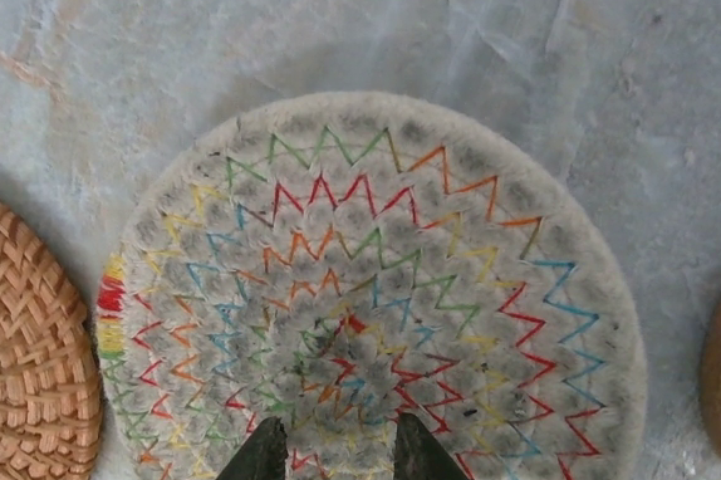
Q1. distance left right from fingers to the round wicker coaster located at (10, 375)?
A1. 7.9 centimeters to the left.

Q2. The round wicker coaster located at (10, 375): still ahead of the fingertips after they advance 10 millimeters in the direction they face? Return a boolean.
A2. True

